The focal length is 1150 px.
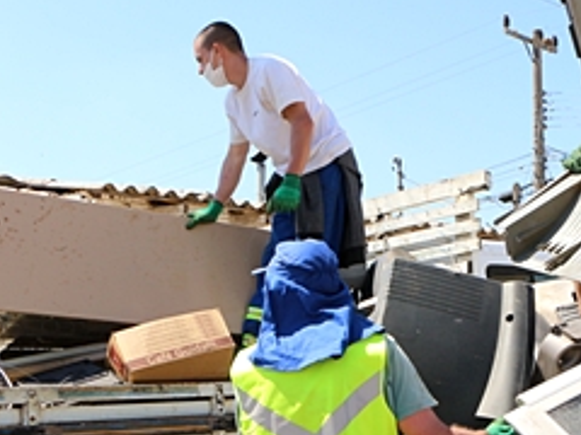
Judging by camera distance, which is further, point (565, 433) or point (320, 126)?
point (320, 126)

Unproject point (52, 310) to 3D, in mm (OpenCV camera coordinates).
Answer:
(-1018, 406, 5111)

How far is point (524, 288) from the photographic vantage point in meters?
4.36

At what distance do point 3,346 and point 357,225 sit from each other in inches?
72.7

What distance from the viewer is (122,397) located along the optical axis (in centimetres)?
461

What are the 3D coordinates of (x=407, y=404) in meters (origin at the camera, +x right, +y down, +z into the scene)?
(0.34, 0.55, 3.33)

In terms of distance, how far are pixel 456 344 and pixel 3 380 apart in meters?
1.83

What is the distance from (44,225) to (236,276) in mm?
981

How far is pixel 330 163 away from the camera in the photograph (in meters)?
5.62

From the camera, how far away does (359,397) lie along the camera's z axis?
3258mm

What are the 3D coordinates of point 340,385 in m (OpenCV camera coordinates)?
(0.14, 0.48, 3.27)

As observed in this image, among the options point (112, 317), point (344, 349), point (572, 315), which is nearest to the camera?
point (344, 349)

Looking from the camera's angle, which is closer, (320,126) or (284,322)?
(284,322)

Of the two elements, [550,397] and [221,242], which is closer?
[550,397]

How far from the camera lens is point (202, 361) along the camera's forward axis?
15.9ft

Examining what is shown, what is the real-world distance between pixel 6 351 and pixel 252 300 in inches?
55.2

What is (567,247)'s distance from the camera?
2.88m

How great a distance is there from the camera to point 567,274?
2.87 metres

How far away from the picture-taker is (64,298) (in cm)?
514

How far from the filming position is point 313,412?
3274mm

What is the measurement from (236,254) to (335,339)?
2.38 meters

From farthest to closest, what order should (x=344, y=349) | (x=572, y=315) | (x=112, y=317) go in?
(x=112, y=317), (x=572, y=315), (x=344, y=349)

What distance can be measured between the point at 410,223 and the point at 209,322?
14.8 feet
